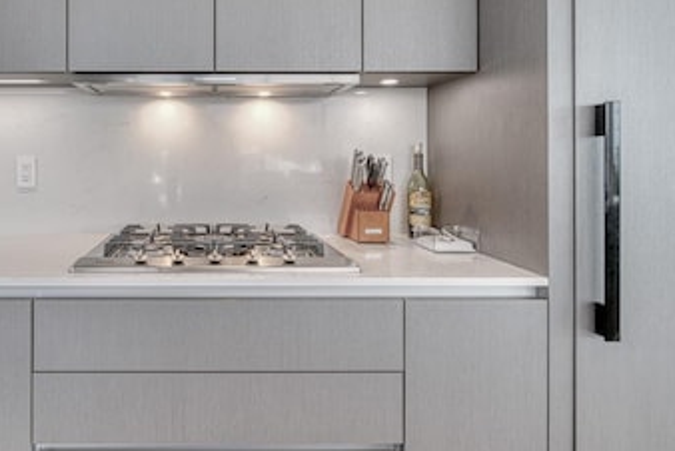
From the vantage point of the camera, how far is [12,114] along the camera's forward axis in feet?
5.99

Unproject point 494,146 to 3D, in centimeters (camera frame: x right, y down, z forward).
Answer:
(40, -21, 168)

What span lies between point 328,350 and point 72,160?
1.07 m

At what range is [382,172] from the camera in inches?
75.7

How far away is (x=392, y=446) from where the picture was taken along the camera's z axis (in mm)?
1501

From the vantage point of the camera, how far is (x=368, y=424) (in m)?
1.47

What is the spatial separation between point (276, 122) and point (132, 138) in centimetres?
48

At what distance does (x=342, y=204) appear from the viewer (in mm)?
2057

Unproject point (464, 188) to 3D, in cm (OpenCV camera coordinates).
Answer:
(35, -12, 187)

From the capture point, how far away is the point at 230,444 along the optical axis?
4.64 ft

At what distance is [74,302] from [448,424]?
882mm

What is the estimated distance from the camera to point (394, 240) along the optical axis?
2.01 meters

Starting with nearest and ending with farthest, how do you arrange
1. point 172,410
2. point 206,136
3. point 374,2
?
point 172,410 < point 374,2 < point 206,136

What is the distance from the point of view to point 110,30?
150cm

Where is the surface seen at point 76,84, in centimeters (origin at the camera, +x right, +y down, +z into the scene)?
(-78, -42, 168)

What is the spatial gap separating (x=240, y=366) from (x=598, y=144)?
36.6 inches

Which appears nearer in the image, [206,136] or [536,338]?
[536,338]

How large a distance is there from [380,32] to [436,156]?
55 centimetres

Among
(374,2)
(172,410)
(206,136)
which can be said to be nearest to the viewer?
(172,410)

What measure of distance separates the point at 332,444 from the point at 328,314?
0.96 ft

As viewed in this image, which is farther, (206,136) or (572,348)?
(206,136)

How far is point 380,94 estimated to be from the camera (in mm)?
2065

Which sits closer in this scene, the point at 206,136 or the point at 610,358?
the point at 610,358
